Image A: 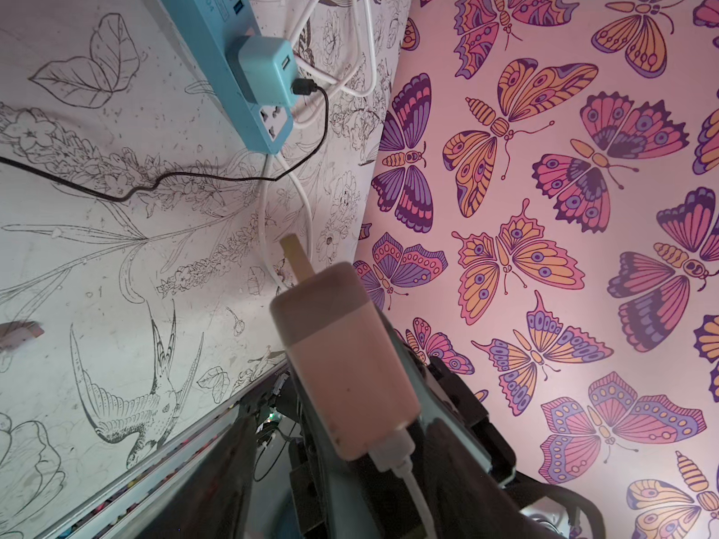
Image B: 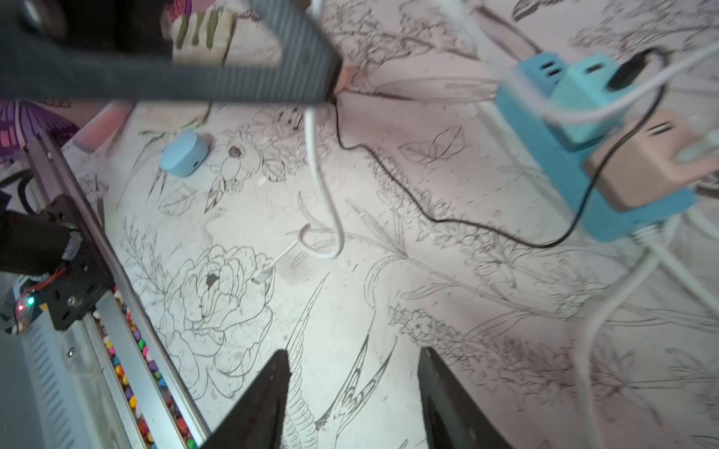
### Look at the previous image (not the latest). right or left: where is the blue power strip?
Left.

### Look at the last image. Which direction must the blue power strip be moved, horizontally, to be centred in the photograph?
Left.

